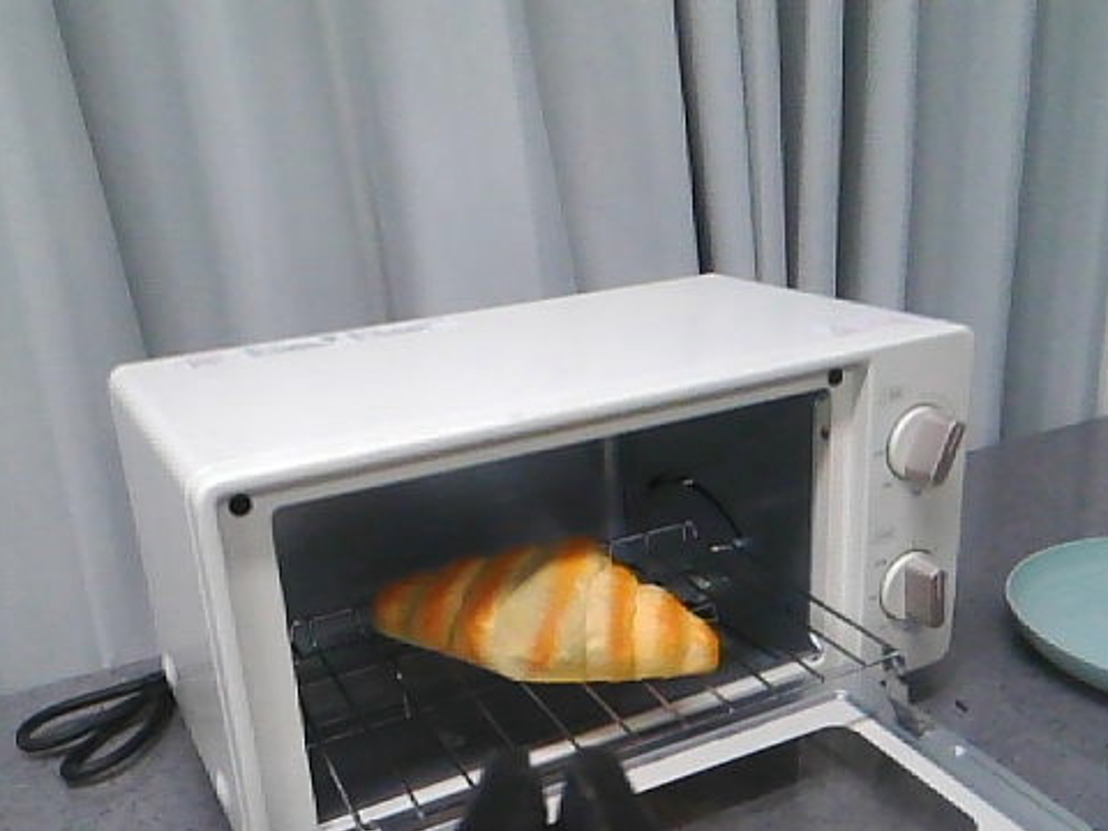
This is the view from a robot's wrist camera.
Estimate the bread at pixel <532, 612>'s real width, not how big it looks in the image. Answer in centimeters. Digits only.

6

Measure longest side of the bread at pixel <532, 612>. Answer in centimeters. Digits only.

14

